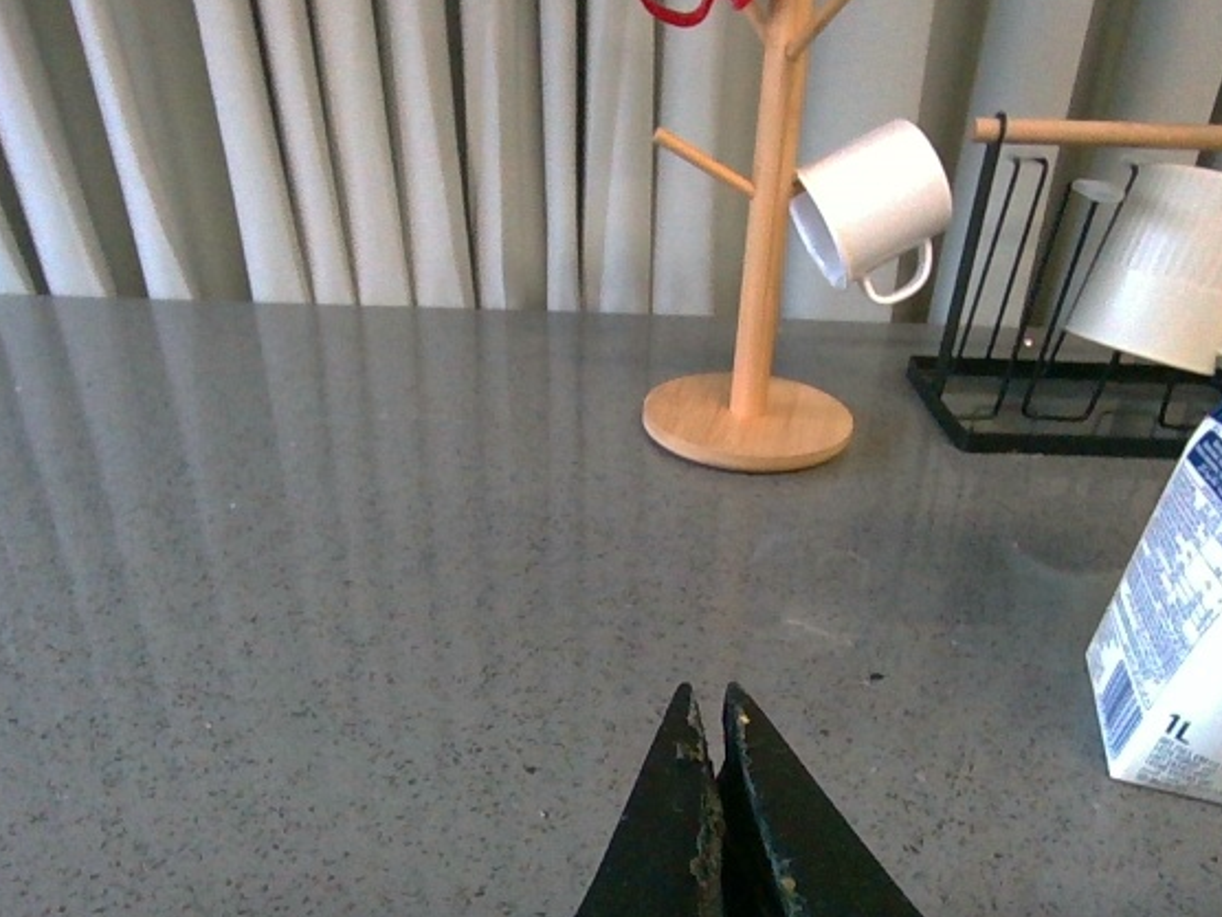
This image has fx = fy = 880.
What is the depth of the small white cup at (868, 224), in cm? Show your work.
Physical size ≈ 8.2 cm
Endpoints: (812, 255), (947, 182)
Size in the image = √((947 − 812)² + (255 − 182)²) = 153 px
Depth = focal length × physical size / size in the image = 880 × 8.2 / 153 = 47.2 cm
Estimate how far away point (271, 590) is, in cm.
37.8
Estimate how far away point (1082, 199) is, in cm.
47.3
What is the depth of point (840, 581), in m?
0.400
